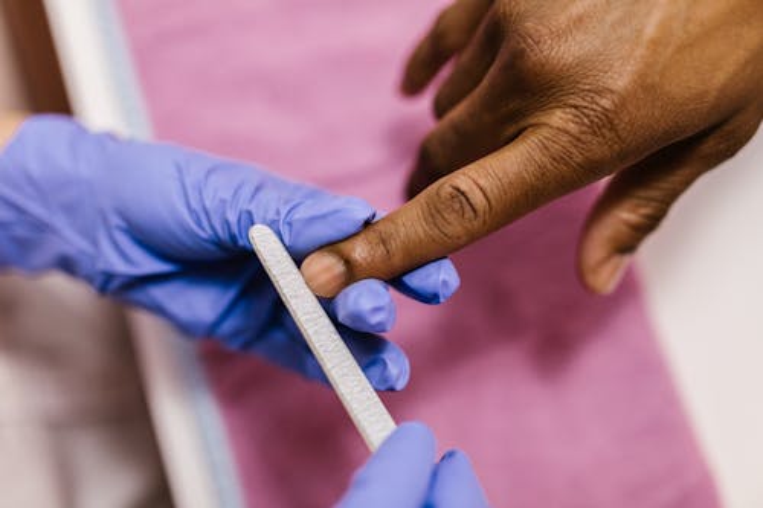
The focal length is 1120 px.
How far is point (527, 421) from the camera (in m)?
0.489
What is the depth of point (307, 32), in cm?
50.8
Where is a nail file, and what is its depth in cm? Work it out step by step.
Pixel: (324, 339)
Endpoints: (255, 226), (383, 440)
Size in pixels = √((383 - 255)² + (440 - 226)²) = 249 px
Real size ≈ 8.2 cm
Depth = focal length × real size / size in pixels = 1120 × 8.2 / 249 = 36.9 cm
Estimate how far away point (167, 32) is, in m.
0.496
